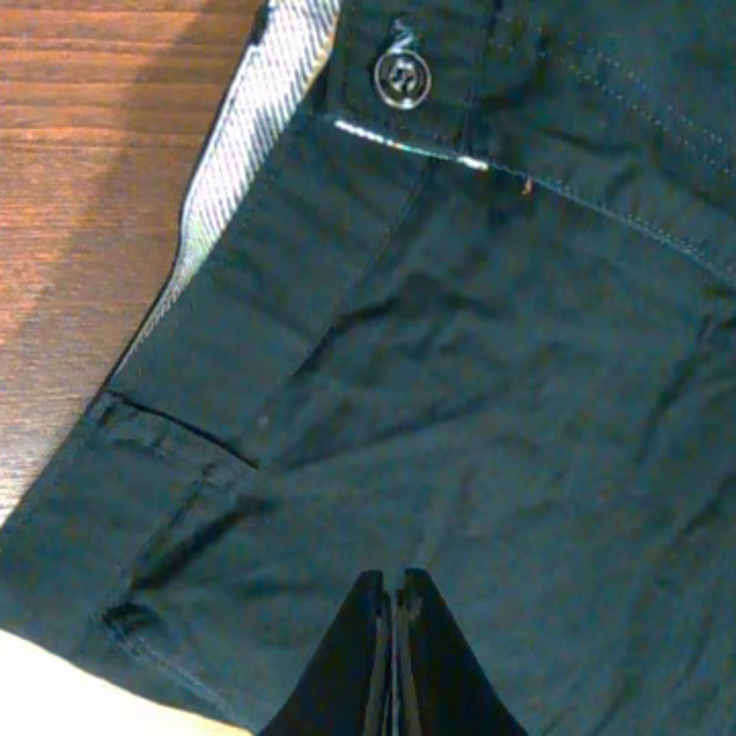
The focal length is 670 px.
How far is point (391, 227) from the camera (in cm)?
18.7
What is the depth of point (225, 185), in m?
0.180
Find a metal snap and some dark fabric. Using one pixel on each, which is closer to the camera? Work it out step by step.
Metal snap: pixel (401, 74), depth ≈ 17.5 cm
Dark fabric: pixel (624, 377), depth ≈ 22.1 cm
Compare the depths: 17.5 < 22.1
Closer to the camera: metal snap
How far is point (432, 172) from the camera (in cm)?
18.5
